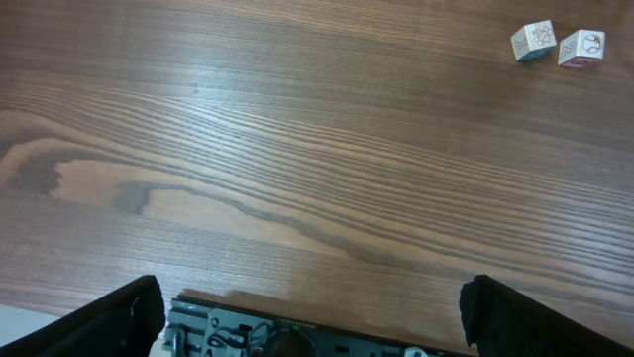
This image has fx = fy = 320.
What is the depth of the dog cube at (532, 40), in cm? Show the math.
Actual span ≈ 3.8 cm
Opposite edges: (529, 24), (537, 57)
Span in pixels = √((537 - 529)² + (57 - 24)²) = 34 px
Depth = focal length × actual span / span in pixels = 320 × 3.8 / 34 = 35.8 cm
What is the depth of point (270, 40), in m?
0.40
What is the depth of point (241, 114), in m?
0.40
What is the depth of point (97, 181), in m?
0.40
